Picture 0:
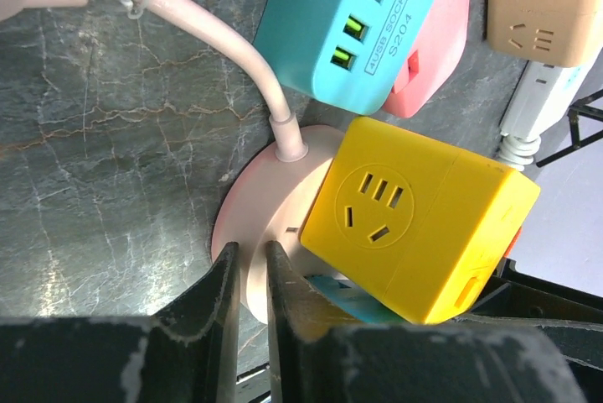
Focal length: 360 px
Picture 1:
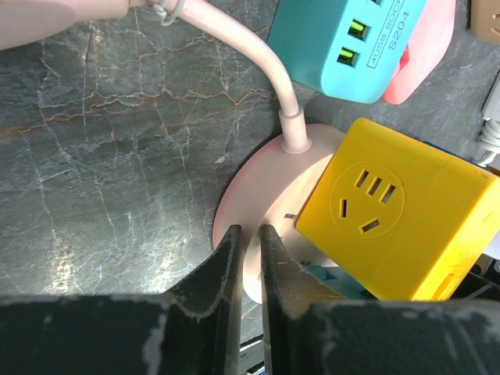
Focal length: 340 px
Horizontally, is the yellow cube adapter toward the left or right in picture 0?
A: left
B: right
B
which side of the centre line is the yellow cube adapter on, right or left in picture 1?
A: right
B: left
A
